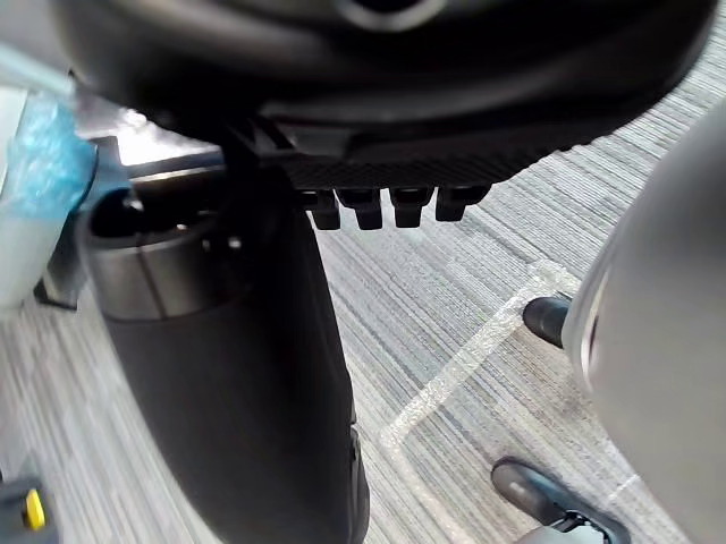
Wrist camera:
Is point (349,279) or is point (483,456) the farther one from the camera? Measured from the camera, the farther of point (349,279) and point (483,456) is point (349,279).
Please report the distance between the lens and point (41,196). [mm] In this image, the depth of point (41,196) is roughly 821 millimetres.
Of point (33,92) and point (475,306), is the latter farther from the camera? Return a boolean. False
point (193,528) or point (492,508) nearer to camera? In the comparison between point (193,528) and point (492,508), the closer to the camera is point (492,508).
